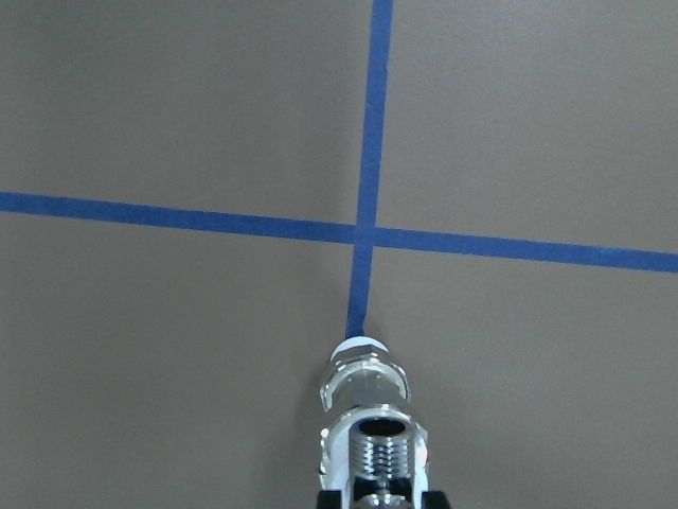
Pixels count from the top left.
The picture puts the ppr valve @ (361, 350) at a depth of 0.25 metres.
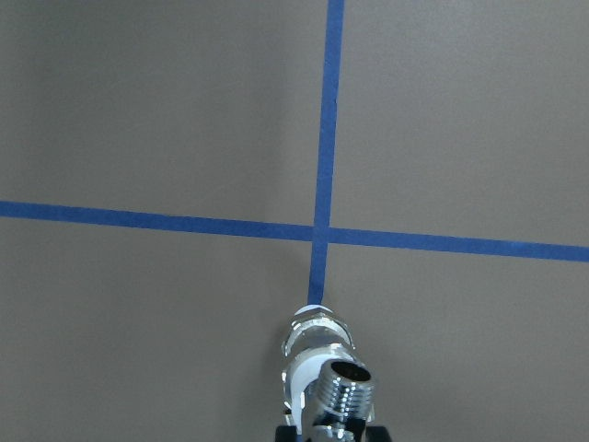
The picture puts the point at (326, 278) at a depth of 0.27 metres.
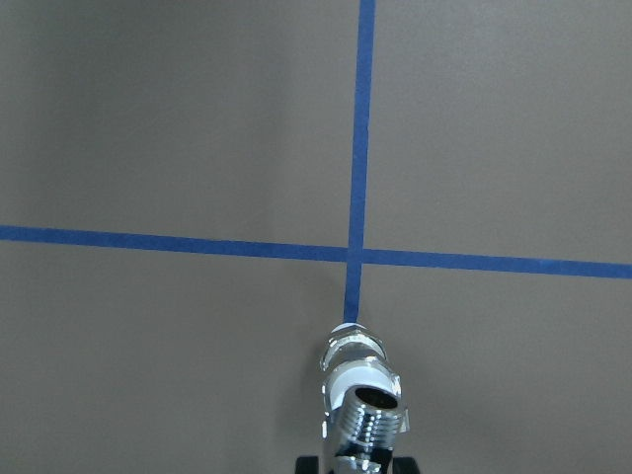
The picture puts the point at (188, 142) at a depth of 0.30 metres.
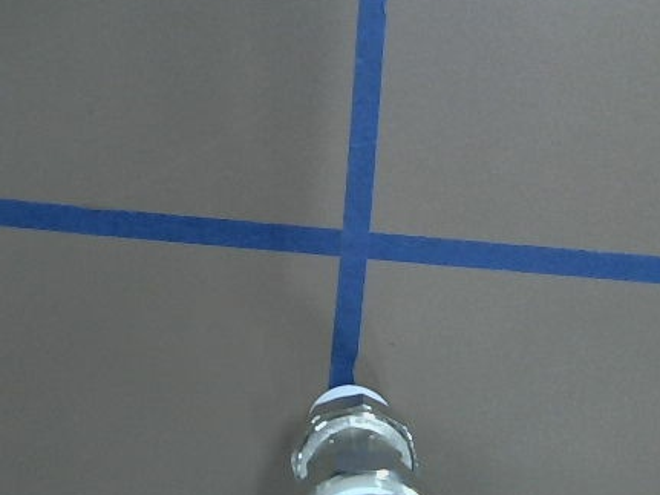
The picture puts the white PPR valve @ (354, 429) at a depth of 0.21 metres.
